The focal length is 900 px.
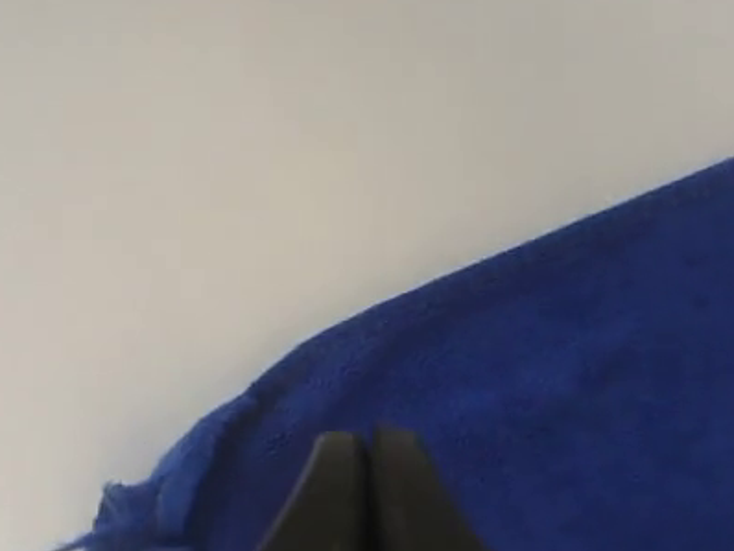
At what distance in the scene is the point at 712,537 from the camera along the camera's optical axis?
215 mm

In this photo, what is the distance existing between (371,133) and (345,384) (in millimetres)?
61

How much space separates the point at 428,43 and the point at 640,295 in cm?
8.1

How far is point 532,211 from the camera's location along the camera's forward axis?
0.224m

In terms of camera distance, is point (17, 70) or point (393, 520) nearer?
point (393, 520)

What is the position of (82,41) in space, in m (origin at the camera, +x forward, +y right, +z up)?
(0.212, -0.067, 0.055)

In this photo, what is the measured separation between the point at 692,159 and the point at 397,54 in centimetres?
7.9

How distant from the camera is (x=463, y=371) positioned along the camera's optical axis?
21.0 centimetres

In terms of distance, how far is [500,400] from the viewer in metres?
0.211

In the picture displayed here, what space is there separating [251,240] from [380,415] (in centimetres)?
5.1

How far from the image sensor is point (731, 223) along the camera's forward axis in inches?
8.83

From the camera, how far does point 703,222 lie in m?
0.224

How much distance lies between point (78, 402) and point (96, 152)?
5.7 centimetres

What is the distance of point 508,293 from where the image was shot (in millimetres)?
215

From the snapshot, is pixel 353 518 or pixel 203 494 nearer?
pixel 353 518

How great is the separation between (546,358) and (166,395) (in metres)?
0.088

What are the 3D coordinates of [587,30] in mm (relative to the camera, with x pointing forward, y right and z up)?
(233, 56, 63)

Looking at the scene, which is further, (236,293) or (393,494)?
(236,293)

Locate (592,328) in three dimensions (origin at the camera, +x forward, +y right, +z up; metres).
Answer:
(0.217, 0.054, -0.013)

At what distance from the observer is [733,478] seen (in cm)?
21.7

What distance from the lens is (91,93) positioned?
0.692 feet
